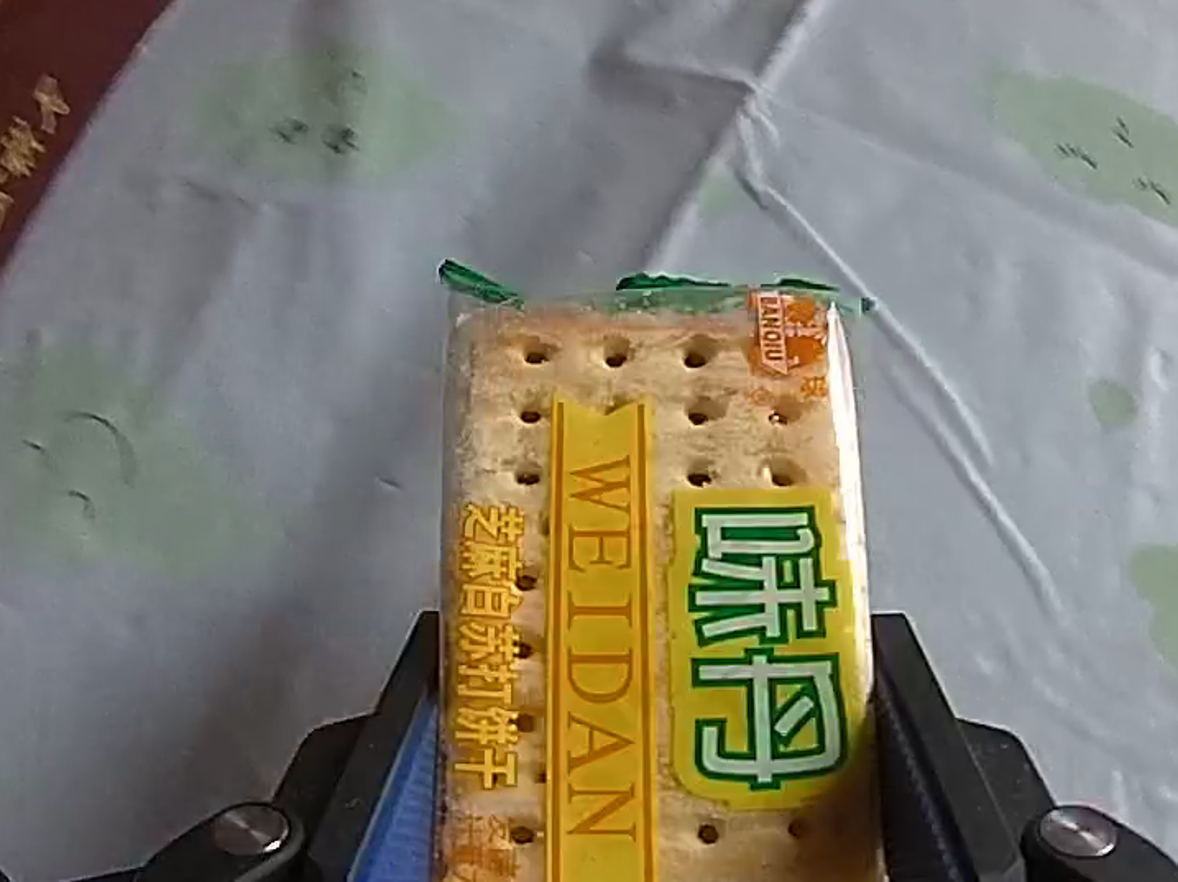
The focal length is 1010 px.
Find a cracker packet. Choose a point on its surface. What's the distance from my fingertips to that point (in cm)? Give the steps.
Where the fingertips would meet: at (666, 645), depth ≈ 12.9 cm
Cracker packet: at (659, 831), depth ≈ 9.5 cm
Ahead = object depth - fingertip depth = 9.5 - 12.9 = -3.4 cm
Right of the fingertips ≈ -0.1 cm
Down from the fingertips ≈ 1.1 cm
Straight-line distance = √(ahead² + right² + down²) = √((-3.4)² + (-0.1)² + 1.1²) = 3.6 cm
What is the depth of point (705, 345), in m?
0.125
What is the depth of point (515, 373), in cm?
12.0
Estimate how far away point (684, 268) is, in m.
0.206
